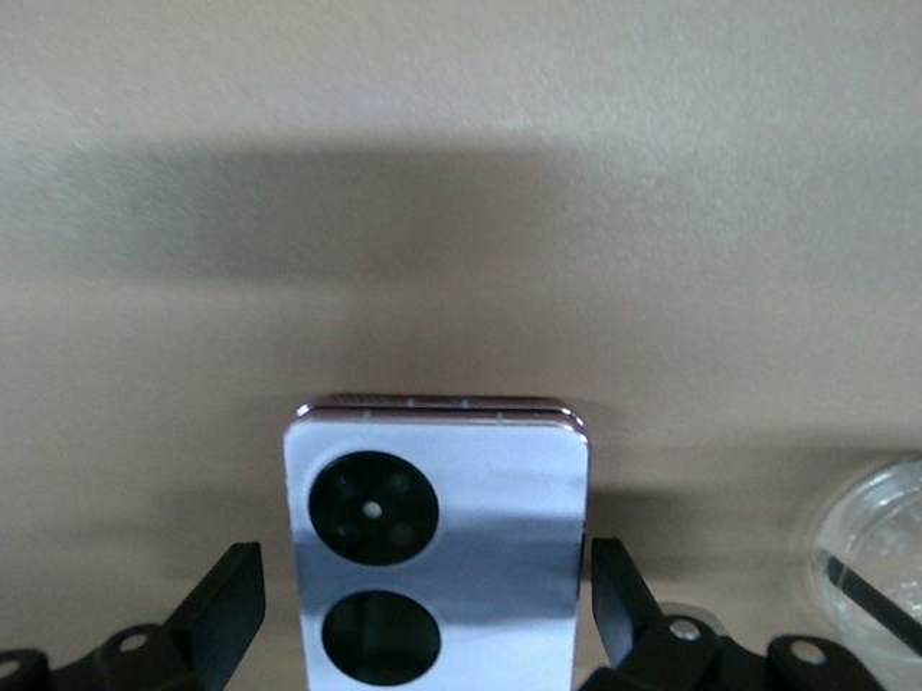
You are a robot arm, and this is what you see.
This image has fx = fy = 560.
> Measure how far the phone is from the gripper's fingertips. Round it.
~0.04 m
